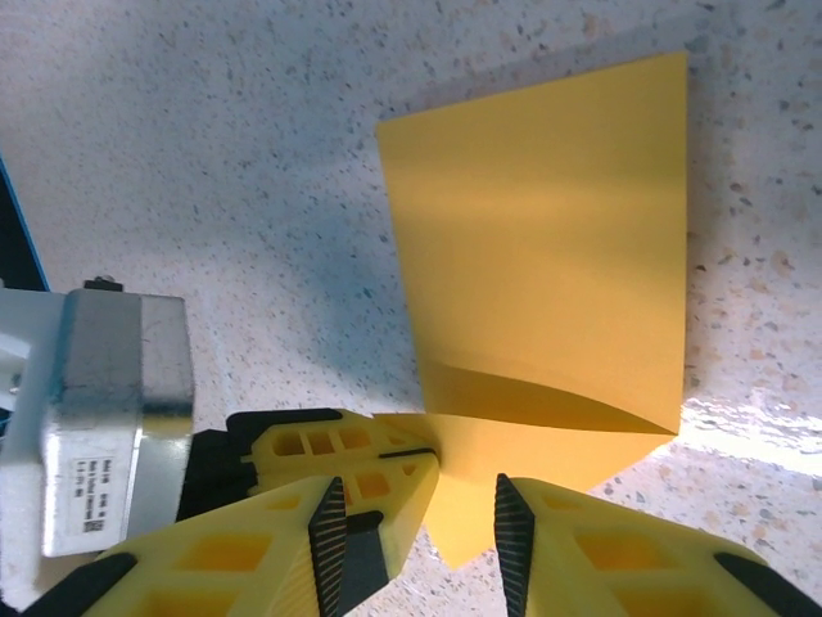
the orange-yellow paper sheet at x=537, y=198 up/down from approach axis (gripper frame):
Up: 0.038 meters.
camera range to the orange-yellow paper sheet at x=537, y=198:
0.144 meters.
TCP lateral offset to the orange-yellow paper sheet at x=537, y=198:
Right: 0.034 meters.
